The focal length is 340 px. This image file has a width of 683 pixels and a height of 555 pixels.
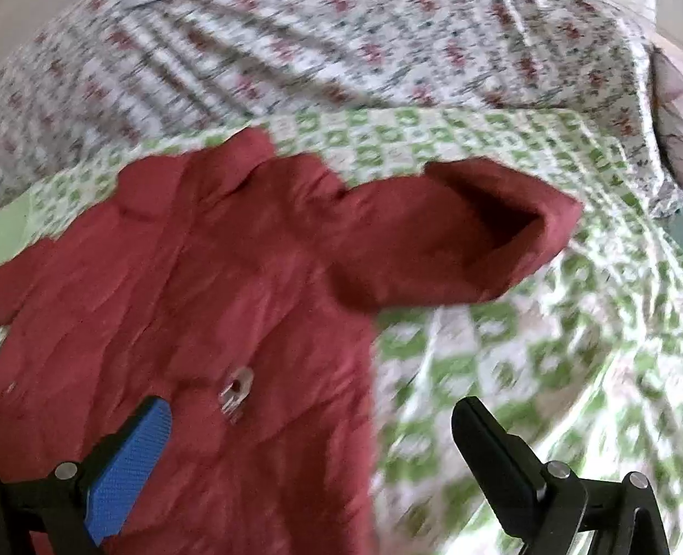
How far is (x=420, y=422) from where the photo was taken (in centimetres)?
20.7

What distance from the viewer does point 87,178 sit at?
470 mm

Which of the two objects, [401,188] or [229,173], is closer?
[401,188]

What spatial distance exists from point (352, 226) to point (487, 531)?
26.1 cm

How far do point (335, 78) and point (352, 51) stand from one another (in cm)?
5.7

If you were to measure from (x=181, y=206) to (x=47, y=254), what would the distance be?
0.194 meters

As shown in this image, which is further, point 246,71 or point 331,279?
point 246,71

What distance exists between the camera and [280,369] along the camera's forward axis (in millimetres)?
213

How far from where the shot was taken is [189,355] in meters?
0.225

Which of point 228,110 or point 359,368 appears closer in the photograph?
point 359,368

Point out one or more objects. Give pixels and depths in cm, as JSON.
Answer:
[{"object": "green checked quilt", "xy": [551, 352], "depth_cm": 23.2}]

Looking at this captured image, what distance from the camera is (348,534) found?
0.136m

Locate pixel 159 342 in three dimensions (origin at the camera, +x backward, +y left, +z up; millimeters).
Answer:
(-234, 141, -50)

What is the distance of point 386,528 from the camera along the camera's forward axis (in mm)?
158

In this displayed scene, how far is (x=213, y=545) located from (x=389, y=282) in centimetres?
21.9

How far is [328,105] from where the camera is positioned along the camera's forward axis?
49.9 cm

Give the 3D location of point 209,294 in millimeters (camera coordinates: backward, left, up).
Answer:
(-258, 106, -13)

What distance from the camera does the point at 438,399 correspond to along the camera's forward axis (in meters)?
0.219
